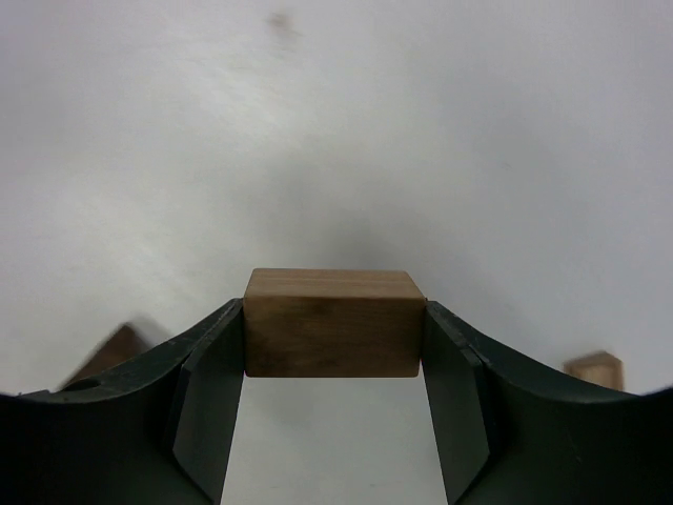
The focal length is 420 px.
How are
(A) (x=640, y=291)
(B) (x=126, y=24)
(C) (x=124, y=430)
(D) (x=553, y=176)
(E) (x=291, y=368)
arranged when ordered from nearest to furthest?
(C) (x=124, y=430), (E) (x=291, y=368), (B) (x=126, y=24), (D) (x=553, y=176), (A) (x=640, y=291)

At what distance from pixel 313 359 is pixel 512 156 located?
0.169m

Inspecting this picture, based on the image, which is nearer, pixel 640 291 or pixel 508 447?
pixel 508 447

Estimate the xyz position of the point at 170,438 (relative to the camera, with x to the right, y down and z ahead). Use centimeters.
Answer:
(-3.1, 3.6, 8.0)

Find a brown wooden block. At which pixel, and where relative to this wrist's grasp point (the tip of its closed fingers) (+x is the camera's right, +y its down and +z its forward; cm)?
(334, 321), offset (0.1, 0.2, -1.5)

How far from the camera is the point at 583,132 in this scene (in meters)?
0.235

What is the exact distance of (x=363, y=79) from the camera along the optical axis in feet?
0.708

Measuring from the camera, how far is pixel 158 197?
0.705 ft

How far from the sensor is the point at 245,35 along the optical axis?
20.5cm

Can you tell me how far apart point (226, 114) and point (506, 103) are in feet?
0.496

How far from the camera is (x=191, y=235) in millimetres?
220

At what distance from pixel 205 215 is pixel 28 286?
3.94 inches

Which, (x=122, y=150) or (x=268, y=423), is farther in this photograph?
(x=268, y=423)

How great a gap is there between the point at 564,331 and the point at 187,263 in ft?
0.754

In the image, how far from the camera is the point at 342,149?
221mm

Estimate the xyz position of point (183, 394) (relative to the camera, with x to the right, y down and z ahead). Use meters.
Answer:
(-0.031, 0.030, 0.085)

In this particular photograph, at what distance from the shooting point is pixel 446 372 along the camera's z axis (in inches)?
4.33

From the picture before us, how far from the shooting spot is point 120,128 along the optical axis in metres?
0.207
